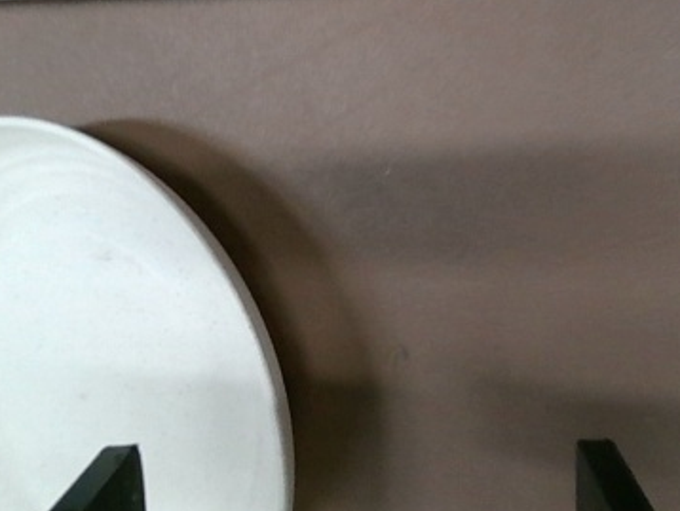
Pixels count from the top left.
### tcp to the plate at (48,314) along the approach axis, how far
In the pointing direction, the distance still to close between the jaws and the plate at (48,314) is 104 mm.

### Operator question: how far should I jog the arm left/right and up/down to center on the plate at (48,314)?
To point right at the plate at (48,314), I need to shift 120 mm to the left and 2 mm up.

